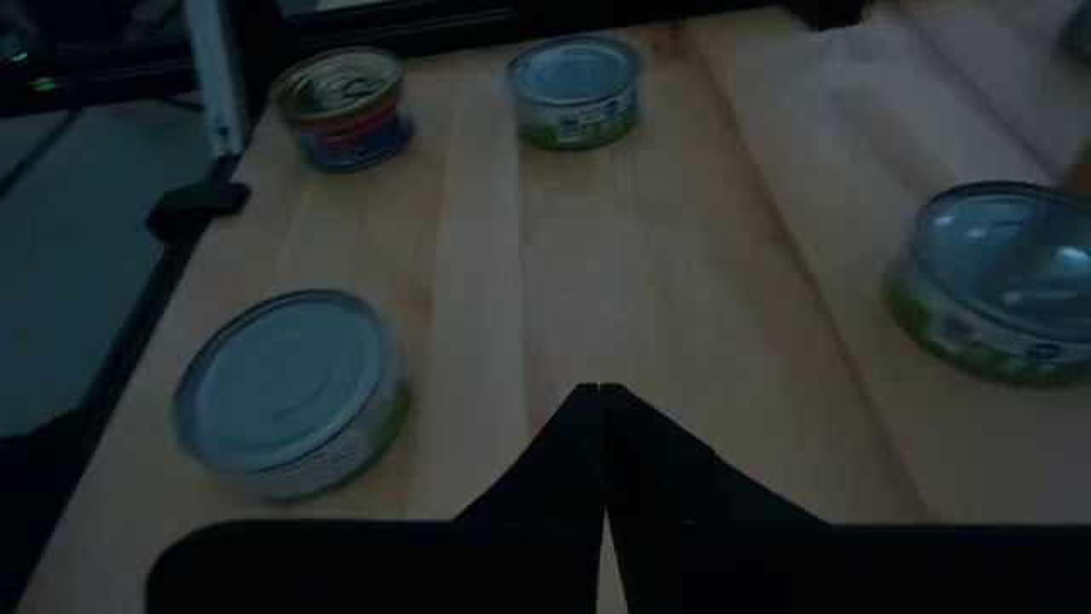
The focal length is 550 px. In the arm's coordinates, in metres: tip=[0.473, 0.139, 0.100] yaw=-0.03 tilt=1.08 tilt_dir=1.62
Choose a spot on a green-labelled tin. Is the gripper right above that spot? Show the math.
Green-labelled tin: at (991, 275)
Where the gripper would land: (625, 564)
Offset right in the picture ≈ 0.150 m
Offset up in the picture ≈ 0.092 m
Picture right, in the arm's axes = (cos(yaw), sin(yaw)) = (cos(-0.03), sin(-0.03)) = (1.000, -0.030)
Picture up, in the arm's axes = (-sin(yaw), cos(yaw)) = (0.030, 1.000)
Move = offset right × picture right + offset up × picture up = 0.150 × (1.000, -0.030) + 0.092 × (0.030, 1.000) = (0.153, 0.087) m
Target = tip + move = (0.473, 0.139) + (0.153, 0.087) = (0.626, 0.226) m
Length of the move = √(0.153² + 0.087²) = 0.176 m
Lined up (within 0.02 m)? 0.176 ≥ 0.02, so no
